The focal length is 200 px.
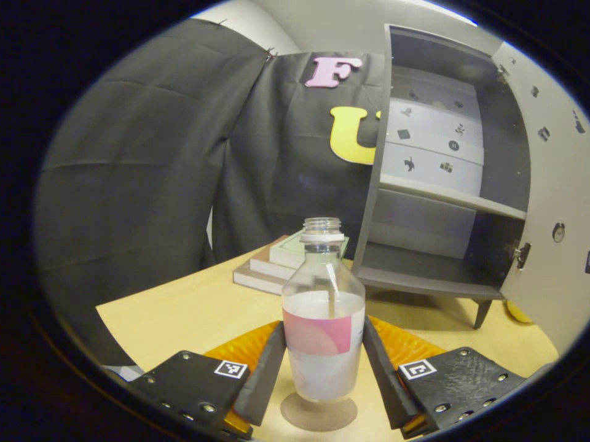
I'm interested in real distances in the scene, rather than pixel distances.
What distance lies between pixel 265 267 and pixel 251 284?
69 millimetres

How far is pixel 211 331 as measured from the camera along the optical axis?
1.036ft

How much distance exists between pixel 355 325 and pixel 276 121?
1.11 metres

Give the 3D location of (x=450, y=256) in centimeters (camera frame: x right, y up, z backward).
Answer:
(50.1, -13.3, -48.4)

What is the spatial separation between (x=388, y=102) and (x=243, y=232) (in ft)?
3.28

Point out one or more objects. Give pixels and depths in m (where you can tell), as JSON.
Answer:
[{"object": "cabinet", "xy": [442, 190], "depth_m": 0.277}, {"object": "bottle", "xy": [324, 319], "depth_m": 0.098}, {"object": "table", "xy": [190, 313], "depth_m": 0.356}, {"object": "round coaster", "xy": [318, 412]}]

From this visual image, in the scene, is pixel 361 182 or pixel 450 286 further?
pixel 361 182

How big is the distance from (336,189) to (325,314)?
2.686 feet

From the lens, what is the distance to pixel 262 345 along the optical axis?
95mm

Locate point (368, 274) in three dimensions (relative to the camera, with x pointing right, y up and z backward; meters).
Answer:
(0.141, -0.119, -0.351)

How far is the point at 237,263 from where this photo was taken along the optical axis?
0.66 metres

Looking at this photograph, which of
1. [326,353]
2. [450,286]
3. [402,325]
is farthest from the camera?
[402,325]

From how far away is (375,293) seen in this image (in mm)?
503

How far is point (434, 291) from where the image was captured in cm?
28.6

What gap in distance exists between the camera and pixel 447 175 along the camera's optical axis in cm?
48.3

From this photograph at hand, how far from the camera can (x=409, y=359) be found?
61 millimetres

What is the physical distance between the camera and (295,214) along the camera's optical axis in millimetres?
963

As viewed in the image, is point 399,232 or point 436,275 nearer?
point 436,275
